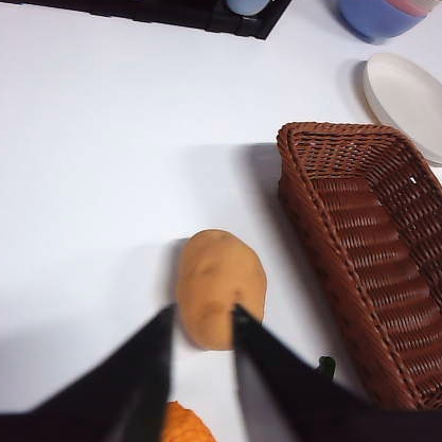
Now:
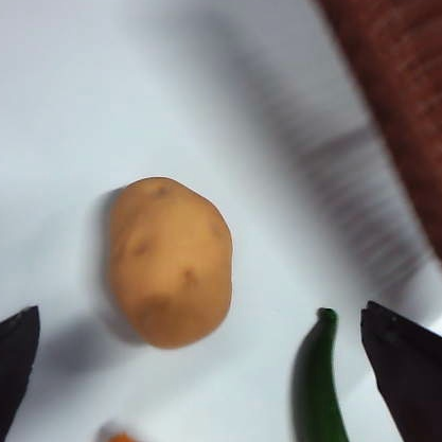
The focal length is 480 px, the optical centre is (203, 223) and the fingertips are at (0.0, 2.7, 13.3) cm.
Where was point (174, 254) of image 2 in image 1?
[230, 277]
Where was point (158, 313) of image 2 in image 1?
[214, 317]
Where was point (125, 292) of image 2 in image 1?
[193, 298]
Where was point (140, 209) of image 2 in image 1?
[209, 245]
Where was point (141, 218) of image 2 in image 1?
[209, 251]
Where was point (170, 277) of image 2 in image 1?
[226, 292]
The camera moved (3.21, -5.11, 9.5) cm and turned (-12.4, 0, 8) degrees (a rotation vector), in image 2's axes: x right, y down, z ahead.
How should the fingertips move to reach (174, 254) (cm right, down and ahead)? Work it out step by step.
In image 1: (230, 277)
Lens distortion: small
Corrected for the turn = (230, 277) rotated by (12.4, 0, -8) degrees = (230, 169)
Disparity in y = 169 - 254 = -85 px
Pixels from centre = 169 - 223 = -54 px
Depth = (focal length × move down - pixels from centre × move ahead) / disparity = (480 × (-5.11) - (-54) × 9.5) / (-85) = (-2452.8 - (-513)) / (-85) = -1939.8 / (-85) = 22.8 cm
Right of the camera = (x - centre x) × depth / focal length = (174 - 203) × 22.8 / 480 = -1.4 cm
Down from the camera = (y - centre y) × depth / focal length = (254 - 223) × 22.8 / 480 = 1.5 cm
Offset = (right, down, depth) - fingertips = (-1.4, 1.5, 22.8) - (0.0, 2.7, 13.3) = (-1.4, -1.2, 9.5) cm
Between the fingers? no
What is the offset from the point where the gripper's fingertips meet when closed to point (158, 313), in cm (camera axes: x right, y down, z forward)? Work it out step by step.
In image 1: (214, 317)
Lens distortion: small
Corrected for the turn = (214, 317) rotated by (12.4, 0, -8) degrees = (219, 210)
Disparity in y = 210 - 313 = -103 px
Pixels from centre = 210 - 223 = -13 px
Depth = (focal length × move down - pixels from centre × move ahead) / disparity = (480 × (-5.11) - (-13) × 9.5) / (-103) = (-2452.8 - (-123.5)) / (-103) = -2329.3 / (-103) = 22.6 cm
Right of the camera = (x - centre x) × depth / focal length = (158 - 203) × 22.6 / 480 = -2.1 cm
Down from the camera = (y - centre y) × depth / focal length = (313 - 223) × 22.6 / 480 = 4.2 cm
Offset = (right, down, depth) - fingertips = (-2.1, 4.2, 22.6) - (0.0, 2.7, 13.3) = (-2.1, 1.5, 9.3) cm
Between the fingers? no
